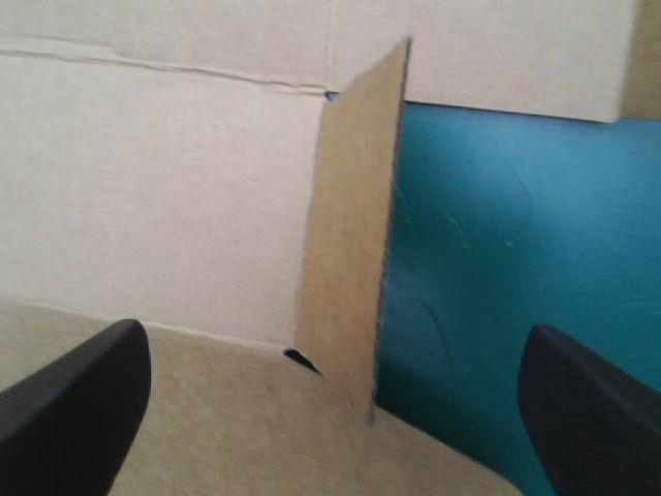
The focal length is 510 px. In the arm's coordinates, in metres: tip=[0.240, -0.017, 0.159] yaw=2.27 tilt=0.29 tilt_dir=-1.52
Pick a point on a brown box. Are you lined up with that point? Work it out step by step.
Brown box: pixel (156, 176)
Spot straight below the gripper: (379, 269)
Gap right in the picture ~ -0.094 m
Gap up in the picture ~ 0.032 m
Picture right, in the arm's axes = (cos(yaw), sin(yaw)) = (cos(2.27), sin(2.27)) = (-0.644, 0.765)
Picture up, in the arm's axes = (-sin(yaw), cos(yaw)) = (-0.765, -0.644)
Move = gap right * picture right + gap up * picture up = -0.094 * (-0.644, 0.765) + 0.032 * (-0.765, -0.644) = (0.036, -0.093) m
Target = tip + move = (0.240, -0.017) + (0.036, -0.093) = (0.276, -0.110) m
Length of the move = sqrt(0.036**2 + (-0.093)**2) = 0.100 m
Lined up (within 0.02 m)? 0.100 >= 0.02, so no
